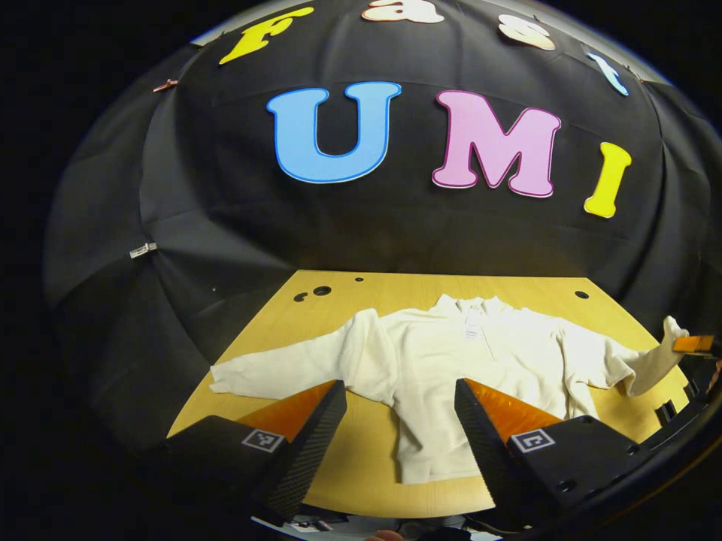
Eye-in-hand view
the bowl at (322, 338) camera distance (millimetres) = not visible
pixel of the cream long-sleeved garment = (461, 361)
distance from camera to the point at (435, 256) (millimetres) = 685
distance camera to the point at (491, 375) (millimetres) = 351
